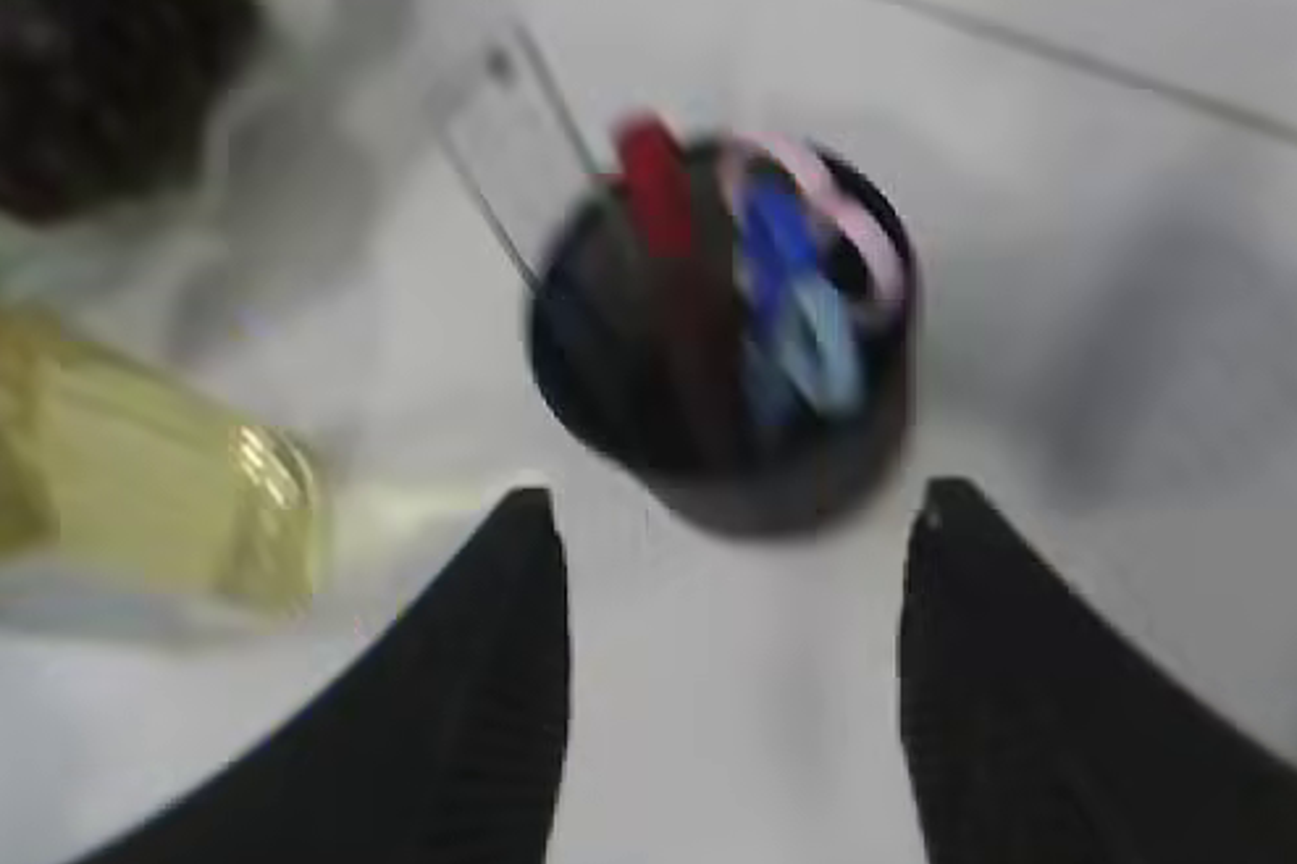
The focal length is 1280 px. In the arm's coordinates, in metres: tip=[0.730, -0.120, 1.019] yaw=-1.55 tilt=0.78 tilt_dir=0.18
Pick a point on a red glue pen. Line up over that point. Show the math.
Red glue pen: pixel (657, 190)
Spot straight below the gripper: (848, 640)
Error right in the image ~ -0.031 m
Error up in the image ~ 0.087 m
Image right, in the arm's axes = (cos(yaw), sin(yaw)) = (cos(-1.55), sin(-1.55)) = (0.021, -1.000)
Image up, in the arm's axes = (-sin(yaw), cos(yaw)) = (1.000, 0.021)
Move = error right * image right + error up * image up = -0.031 * (0.021, -1.000) + 0.087 * (1.000, 0.021) = (0.086, 0.033) m
Goal = tip + move = (0.730, -0.120) + (0.086, 0.033) = (0.816, -0.087) m
Distance to move = sqrt(0.086**2 + 0.033**2) = 0.092 m
Lined up already (within 0.02 m)? 0.092 >= 0.02, so no
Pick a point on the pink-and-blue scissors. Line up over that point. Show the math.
Pink-and-blue scissors: pixel (812, 269)
Spot straight below the gripper: (848, 640)
Error right in the image ~ 0.001 m
Error up in the image ~ 0.065 m
Image right, in the arm's axes = (cos(yaw), sin(yaw)) = (cos(-1.55), sin(-1.55)) = (0.021, -1.000)
Image up, in the arm's axes = (-sin(yaw), cos(yaw)) = (1.000, 0.021)
Move = error right * image right + error up * image up = 0.001 * (0.021, -1.000) + 0.065 * (1.000, 0.021) = (0.065, 0.000) m
Goal = tip + move = (0.730, -0.120) + (0.065, 0.000) = (0.795, -0.120) m
Distance to move = sqrt(0.065**2 + 0.000**2) = 0.065 m
Lined up already (within 0.02 m)? 0.065 >= 0.02, so no
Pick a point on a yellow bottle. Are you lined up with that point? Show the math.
Yellow bottle: pixel (116, 497)
Spot straight below the gripper: (848, 640)
Error right in the image ~ -0.146 m
Error up in the image ~ 0.028 m
Image right, in the arm's axes = (cos(yaw), sin(yaw)) = (cos(-1.55), sin(-1.55)) = (0.021, -1.000)
Image up, in the arm's axes = (-sin(yaw), cos(yaw)) = (1.000, 0.021)
Move = error right * image right + error up * image up = -0.146 * (0.021, -1.000) + 0.028 * (1.000, 0.021) = (0.025, 0.147) m
Goal = tip + move = (0.730, -0.120) + (0.025, 0.147) = (0.755, 0.027) m
Distance to move = sqrt(0.025**2 + 0.147**2) = 0.149 m
Lined up (within 0.02 m)? 0.149 >= 0.02, so no
